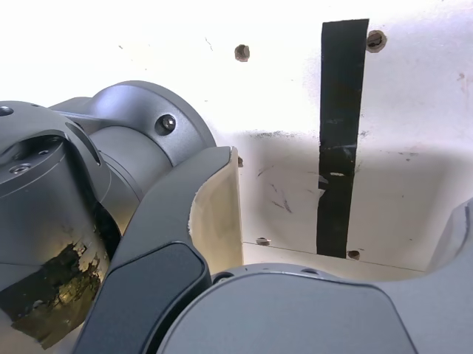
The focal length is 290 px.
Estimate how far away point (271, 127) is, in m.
0.17
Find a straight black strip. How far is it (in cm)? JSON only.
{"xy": [344, 37], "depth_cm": 13.6}
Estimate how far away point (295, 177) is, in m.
0.18
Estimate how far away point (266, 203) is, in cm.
20.2
